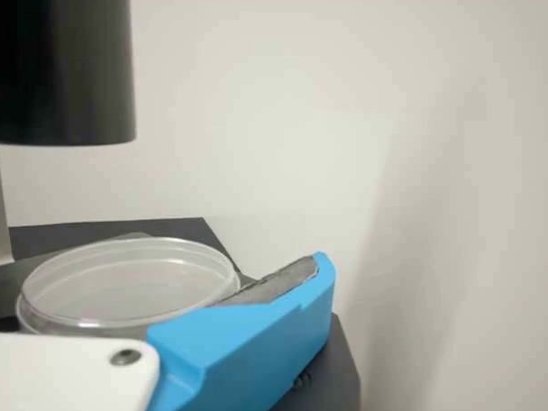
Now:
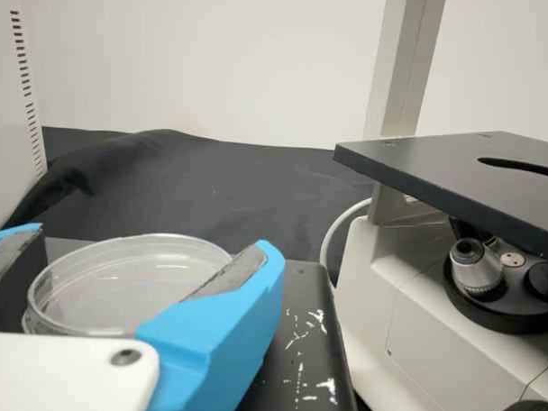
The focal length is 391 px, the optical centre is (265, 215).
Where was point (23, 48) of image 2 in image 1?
out of view
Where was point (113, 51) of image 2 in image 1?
out of view
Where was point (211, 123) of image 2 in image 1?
out of view
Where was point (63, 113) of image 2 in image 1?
out of view
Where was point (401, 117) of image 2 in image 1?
out of view
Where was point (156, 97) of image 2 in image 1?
out of view
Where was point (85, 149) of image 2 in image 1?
out of view
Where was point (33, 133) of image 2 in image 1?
out of view
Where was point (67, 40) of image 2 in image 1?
out of view
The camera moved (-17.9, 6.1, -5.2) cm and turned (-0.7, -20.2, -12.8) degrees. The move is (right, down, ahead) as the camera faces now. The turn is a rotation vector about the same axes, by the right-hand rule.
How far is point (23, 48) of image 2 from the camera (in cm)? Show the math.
Same point in image 1: out of view, so can't triangulate
Depth ≈ 51.6 cm
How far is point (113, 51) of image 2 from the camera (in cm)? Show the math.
Same point in image 1: out of view, so can't triangulate
Depth ≈ 96.3 cm
